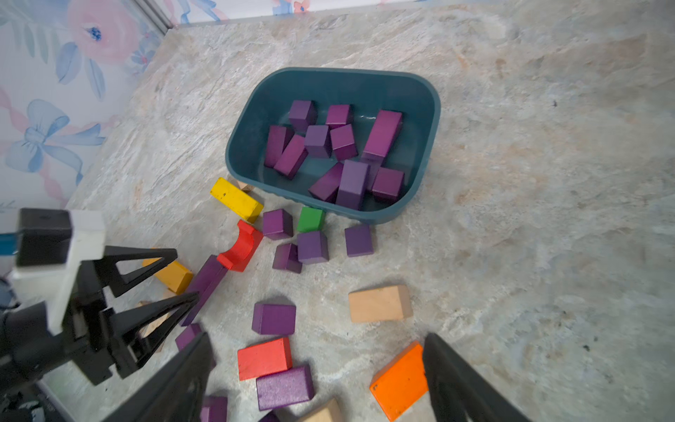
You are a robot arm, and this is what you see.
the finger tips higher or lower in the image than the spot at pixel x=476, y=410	higher
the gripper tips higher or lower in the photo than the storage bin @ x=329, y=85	lower
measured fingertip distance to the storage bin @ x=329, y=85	298mm
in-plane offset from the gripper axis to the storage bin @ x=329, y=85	6mm to the right, then 86mm up
